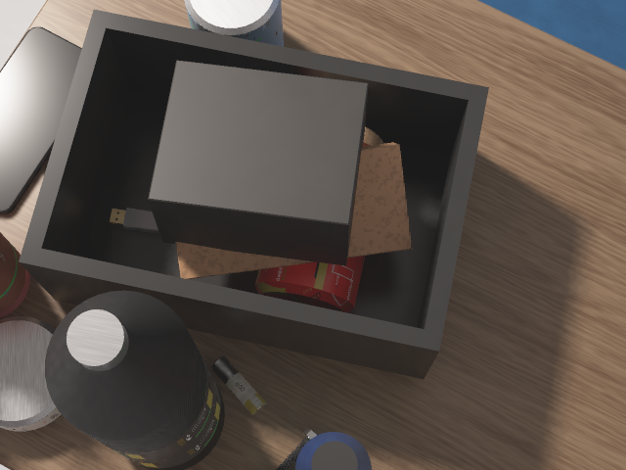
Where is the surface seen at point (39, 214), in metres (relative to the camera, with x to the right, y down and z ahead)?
(-0.194, -0.014, 0.821)

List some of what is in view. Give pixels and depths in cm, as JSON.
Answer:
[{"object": "battery", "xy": [238, 385], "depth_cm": 89.3}, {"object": "bottle", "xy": [135, 381], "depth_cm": 63.5}]

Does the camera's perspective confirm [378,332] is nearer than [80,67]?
Yes

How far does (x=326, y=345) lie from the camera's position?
860 millimetres

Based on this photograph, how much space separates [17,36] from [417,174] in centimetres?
117.1

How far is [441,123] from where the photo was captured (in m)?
0.90

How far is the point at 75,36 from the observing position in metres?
0.99

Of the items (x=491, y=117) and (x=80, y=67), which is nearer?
(x=80, y=67)

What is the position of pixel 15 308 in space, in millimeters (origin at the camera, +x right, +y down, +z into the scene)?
(-238, 59, 924)

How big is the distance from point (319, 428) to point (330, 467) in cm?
15.4

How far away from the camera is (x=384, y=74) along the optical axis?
33.49 inches

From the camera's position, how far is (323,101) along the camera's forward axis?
0.80 metres

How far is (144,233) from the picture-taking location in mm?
939

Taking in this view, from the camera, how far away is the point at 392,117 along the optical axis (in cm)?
90.8

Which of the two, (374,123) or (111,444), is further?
(374,123)

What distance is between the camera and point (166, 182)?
0.78 meters

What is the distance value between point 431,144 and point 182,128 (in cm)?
24.0

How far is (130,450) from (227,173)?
19.3 cm
